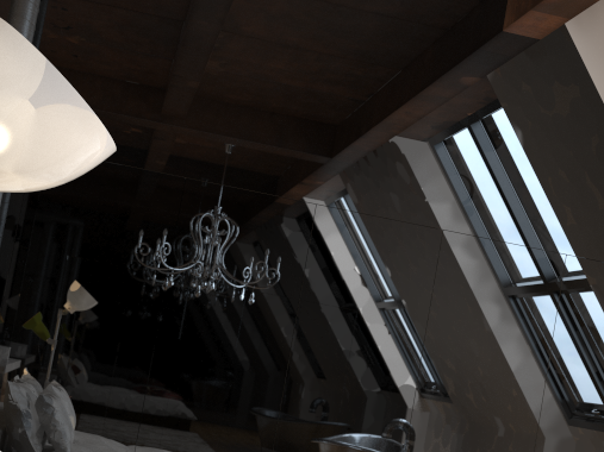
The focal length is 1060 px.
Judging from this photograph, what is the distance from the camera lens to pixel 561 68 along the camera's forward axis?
5601 mm

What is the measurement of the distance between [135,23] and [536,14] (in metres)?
1.94

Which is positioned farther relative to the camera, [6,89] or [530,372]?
[530,372]

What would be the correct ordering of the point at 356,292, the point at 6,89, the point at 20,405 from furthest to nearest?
the point at 356,292 > the point at 20,405 > the point at 6,89

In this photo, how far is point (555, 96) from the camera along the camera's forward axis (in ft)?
18.3

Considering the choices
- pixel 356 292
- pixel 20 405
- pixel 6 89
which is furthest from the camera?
pixel 356 292

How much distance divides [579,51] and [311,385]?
7.27 ft

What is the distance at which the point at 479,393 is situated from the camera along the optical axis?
5338 mm

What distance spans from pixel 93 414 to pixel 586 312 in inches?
100

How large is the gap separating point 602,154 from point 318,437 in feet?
6.80

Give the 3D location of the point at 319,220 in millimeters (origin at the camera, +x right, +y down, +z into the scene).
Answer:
(86, -25, 5269)

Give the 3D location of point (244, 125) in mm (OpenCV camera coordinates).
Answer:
(-284, -494, 5246)

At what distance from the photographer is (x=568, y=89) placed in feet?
18.4

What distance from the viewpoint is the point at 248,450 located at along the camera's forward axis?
16.7 ft

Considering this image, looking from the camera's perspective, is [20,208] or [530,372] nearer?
[20,208]

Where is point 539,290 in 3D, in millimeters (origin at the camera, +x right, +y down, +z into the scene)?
(1201, 334, 5453)

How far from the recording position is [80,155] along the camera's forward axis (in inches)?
57.7

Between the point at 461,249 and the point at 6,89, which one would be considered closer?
the point at 6,89

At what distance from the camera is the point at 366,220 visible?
17.4 ft

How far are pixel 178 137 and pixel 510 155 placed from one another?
5.56ft

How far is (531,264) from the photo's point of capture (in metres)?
5.46

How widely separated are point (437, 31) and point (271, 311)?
5.44 feet

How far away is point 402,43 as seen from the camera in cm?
545
